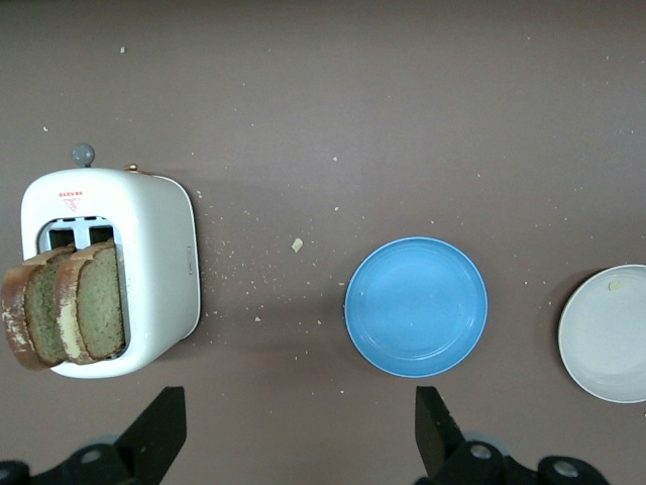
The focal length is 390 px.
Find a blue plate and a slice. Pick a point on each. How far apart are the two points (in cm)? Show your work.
Blue plate: at (416, 297), depth ≈ 55.7 cm
Slice: at (27, 283), depth ≈ 33.5 cm
Gap in the image plane ≈ 38.9 cm
Depth gap = 55.7 - 33.5 = 22.2 cm
Straight-line distance = sqrt(gap in the image plane^2 + depth gap^2) = sqrt(38.9^2 + 22.2^2) = 44.8 cm
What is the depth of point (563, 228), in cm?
55.5
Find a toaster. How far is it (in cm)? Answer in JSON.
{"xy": [84, 206], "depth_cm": 39.3}
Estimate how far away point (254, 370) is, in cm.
57.1
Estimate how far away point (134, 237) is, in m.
0.399
